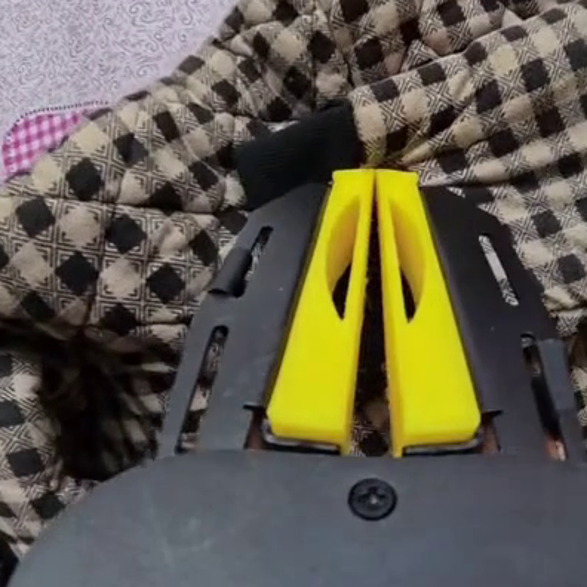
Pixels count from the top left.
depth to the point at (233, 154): 14.5 centimeters.
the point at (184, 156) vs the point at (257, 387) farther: The point at (184, 156).
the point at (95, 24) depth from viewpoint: 18.0 centimeters.
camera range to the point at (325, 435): 6.9 centimeters.
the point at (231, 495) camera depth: 5.7 centimeters.
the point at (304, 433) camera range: 7.0 centimeters.
